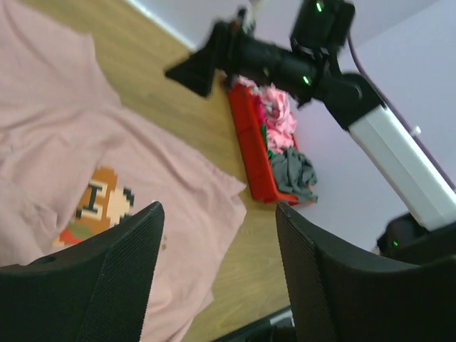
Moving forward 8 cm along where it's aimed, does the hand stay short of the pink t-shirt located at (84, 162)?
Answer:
Yes
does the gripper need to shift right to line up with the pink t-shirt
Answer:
No
